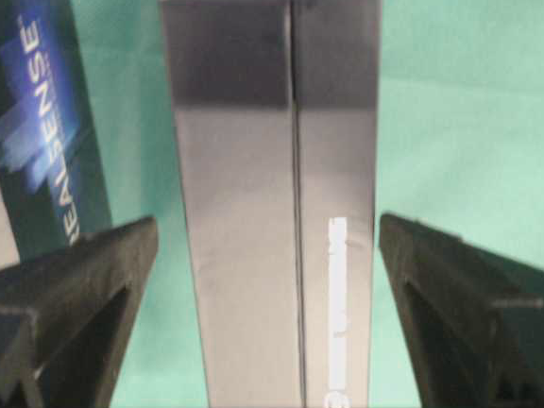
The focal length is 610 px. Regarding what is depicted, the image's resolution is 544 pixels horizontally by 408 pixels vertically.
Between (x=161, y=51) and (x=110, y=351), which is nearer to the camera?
(x=110, y=351)

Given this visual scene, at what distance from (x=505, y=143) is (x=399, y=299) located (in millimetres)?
135

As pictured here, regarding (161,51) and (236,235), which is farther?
(161,51)

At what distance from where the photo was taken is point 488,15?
22.8 cm

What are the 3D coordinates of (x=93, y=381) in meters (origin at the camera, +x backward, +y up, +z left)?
(-0.120, -0.035, 0.035)

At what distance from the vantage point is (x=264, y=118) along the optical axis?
0.500 feet

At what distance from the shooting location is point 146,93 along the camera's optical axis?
0.244 metres

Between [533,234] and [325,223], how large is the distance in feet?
0.476

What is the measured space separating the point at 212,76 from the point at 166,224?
13.4 cm

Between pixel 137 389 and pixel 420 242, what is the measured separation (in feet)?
0.754

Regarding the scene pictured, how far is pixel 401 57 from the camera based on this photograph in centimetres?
23.6

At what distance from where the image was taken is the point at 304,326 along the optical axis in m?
0.183

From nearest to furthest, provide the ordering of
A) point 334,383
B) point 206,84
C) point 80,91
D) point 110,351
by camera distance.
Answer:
point 110,351, point 206,84, point 334,383, point 80,91

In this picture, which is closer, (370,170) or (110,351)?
(110,351)

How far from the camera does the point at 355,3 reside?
0.138 meters

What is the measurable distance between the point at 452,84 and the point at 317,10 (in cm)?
11.8

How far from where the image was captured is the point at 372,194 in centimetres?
16.2

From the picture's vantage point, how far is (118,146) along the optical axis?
254mm

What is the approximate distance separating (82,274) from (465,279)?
0.068 metres

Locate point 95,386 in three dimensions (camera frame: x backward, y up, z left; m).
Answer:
(-0.119, -0.036, 0.034)

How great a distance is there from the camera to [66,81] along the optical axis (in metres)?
0.219

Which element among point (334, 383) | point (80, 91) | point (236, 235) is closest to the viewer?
point (236, 235)

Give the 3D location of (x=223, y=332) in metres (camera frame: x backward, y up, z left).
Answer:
(-0.185, -0.039, 0.015)
